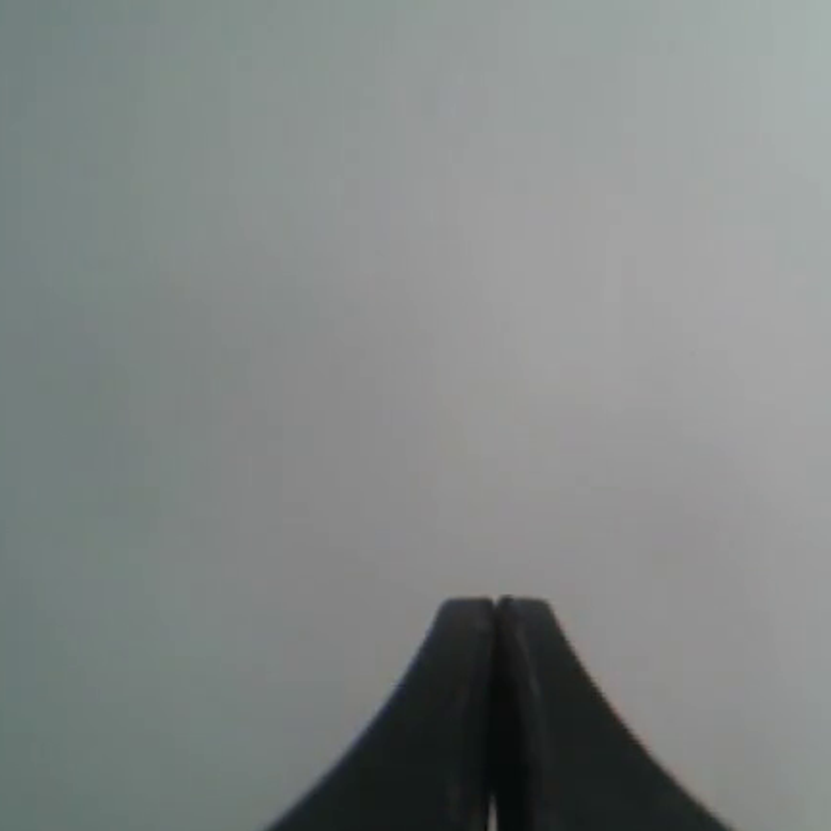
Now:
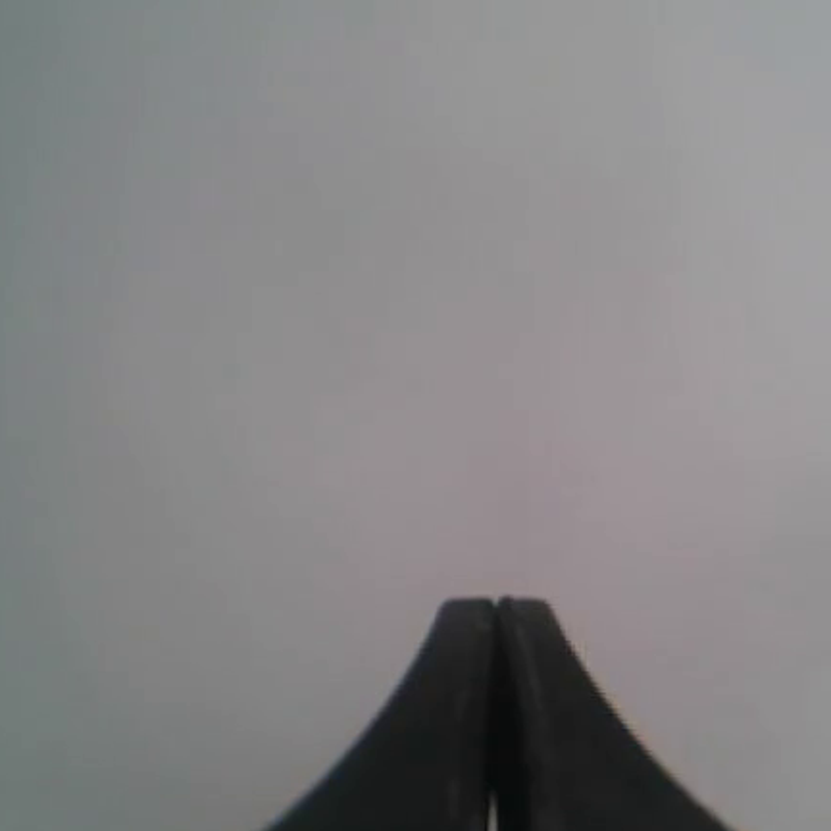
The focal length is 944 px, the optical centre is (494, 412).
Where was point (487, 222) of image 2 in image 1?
[263, 374]
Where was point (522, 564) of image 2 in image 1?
[329, 677]
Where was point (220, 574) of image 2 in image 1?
[31, 739]
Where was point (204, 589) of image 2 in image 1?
[17, 756]
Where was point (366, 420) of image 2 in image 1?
[164, 572]
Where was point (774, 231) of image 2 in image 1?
[524, 355]
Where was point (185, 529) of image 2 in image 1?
out of view
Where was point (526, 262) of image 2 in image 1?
[304, 407]
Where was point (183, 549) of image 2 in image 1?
out of view
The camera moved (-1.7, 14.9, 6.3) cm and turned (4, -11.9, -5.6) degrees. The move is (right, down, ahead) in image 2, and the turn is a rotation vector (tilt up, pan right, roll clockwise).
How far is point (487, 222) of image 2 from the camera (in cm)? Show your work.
Match in image 1: (263, 374)
Lens distortion: small
Without the rotation = (263, 374) rotated by (-4, 11.9, 5.6) degrees = (465, 428)
Disparity in y = 428 - 222 = 206 px
Pixels from centre = 428 - 412 = 16 px
Depth = (focal length * move down - pixels from centre * move ahead) / disparity = (944 * 14.9 - 16 * 6.3) / 206 = (14065.6 - 100.8) / 206 = 13964.8 / 206 = 67.8 cm
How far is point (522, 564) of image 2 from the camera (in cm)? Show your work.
Match in image 1: (329, 677)
Lens distortion: small
Without the rotation = (329, 677) rotated by (-4, 11.9, 5.6) degrees = (497, 736)
Disparity in y = 736 - 564 = 172 px
Pixels from centre = 736 - 412 = 324 px
Depth = (focal length * move down - pixels from centre * move ahead) / disparity = (944 * 14.9 - 324 * 6.3) / 172 = (14065.6 - 2041.2) / 172 = 12024.4 / 172 = 69.9 cm
